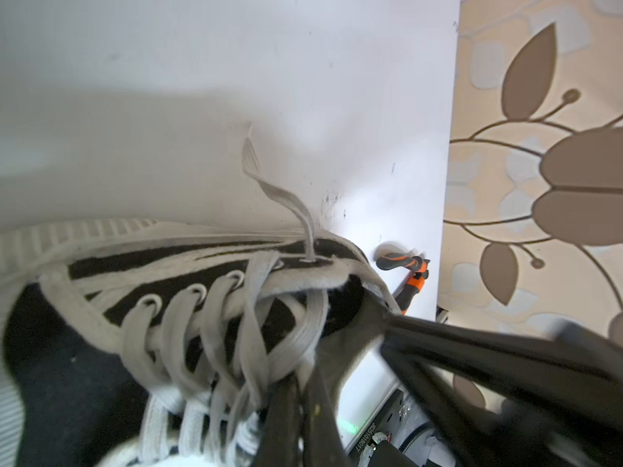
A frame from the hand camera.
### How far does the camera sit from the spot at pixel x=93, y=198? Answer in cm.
Around 11.0 centimeters.

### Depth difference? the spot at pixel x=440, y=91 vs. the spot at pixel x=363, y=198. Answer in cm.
Around 8.5 centimeters.

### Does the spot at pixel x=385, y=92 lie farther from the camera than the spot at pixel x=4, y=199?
Yes.

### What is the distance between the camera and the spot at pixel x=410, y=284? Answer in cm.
Around 36.9 centimeters.

